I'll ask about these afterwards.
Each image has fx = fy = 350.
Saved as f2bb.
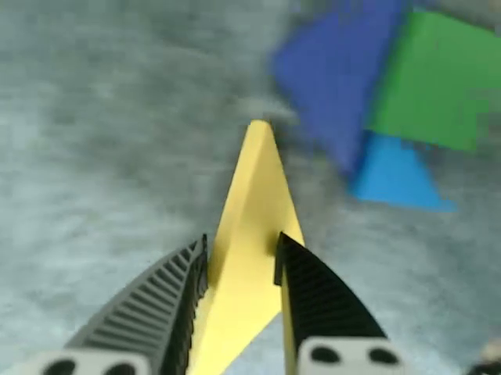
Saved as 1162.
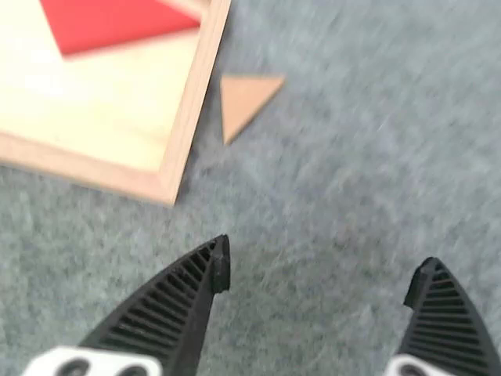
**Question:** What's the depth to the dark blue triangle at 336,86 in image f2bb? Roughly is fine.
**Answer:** 11 cm.

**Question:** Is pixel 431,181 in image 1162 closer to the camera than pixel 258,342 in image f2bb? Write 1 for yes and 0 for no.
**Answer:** 0

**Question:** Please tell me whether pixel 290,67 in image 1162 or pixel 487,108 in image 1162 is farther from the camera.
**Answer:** Pixel 487,108 in image 1162.

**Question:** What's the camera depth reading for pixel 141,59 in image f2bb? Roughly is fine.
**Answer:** 10 cm.

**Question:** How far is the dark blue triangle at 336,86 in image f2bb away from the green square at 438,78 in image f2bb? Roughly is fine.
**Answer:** 3 cm.

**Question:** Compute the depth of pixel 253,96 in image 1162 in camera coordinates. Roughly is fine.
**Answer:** 18 cm.

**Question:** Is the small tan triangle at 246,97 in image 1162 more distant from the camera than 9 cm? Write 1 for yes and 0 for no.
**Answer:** 1

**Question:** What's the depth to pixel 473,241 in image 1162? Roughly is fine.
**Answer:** 21 cm.

